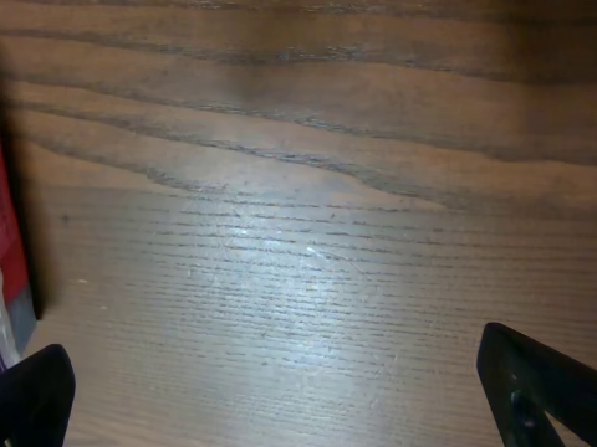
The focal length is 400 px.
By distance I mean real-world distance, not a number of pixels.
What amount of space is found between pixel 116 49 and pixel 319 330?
5.65 inches

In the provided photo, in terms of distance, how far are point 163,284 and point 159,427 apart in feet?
0.35

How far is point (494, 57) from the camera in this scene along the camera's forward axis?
5.15 inches

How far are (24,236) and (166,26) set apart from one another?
4.88 inches

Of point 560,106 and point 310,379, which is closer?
point 560,106

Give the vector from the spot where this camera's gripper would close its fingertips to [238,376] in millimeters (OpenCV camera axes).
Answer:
(-23, 45, 112)

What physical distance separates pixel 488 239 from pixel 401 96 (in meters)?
0.06

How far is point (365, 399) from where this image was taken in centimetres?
20.2

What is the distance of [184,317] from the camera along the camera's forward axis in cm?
19.3

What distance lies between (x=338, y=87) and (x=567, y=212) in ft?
0.30

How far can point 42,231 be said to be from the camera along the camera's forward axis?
0.18m

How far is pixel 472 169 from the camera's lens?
14.7 cm

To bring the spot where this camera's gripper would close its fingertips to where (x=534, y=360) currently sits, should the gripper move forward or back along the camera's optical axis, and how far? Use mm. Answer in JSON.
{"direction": "back", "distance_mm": 17}

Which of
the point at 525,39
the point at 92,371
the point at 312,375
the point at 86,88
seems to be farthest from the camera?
the point at 92,371

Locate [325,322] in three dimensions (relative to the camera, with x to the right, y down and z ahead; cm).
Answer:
(1.2, 4.5, 18.4)

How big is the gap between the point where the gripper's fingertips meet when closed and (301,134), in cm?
8.6

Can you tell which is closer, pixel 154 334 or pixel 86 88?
pixel 86 88

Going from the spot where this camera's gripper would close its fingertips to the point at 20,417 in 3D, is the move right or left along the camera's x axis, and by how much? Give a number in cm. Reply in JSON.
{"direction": "left", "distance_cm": 4.2}

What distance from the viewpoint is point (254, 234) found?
168 millimetres

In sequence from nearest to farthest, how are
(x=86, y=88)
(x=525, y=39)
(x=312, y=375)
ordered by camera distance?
1. (x=525, y=39)
2. (x=86, y=88)
3. (x=312, y=375)

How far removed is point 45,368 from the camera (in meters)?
0.08

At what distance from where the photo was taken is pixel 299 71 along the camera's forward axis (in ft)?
0.45

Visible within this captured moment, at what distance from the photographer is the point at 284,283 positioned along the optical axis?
0.18 m

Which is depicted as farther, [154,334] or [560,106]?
[154,334]

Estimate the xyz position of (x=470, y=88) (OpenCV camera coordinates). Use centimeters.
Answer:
(5.5, -4.4, 13.5)

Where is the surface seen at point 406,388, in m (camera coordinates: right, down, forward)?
(0.050, 0.078, 0.196)

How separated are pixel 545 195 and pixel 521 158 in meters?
0.02
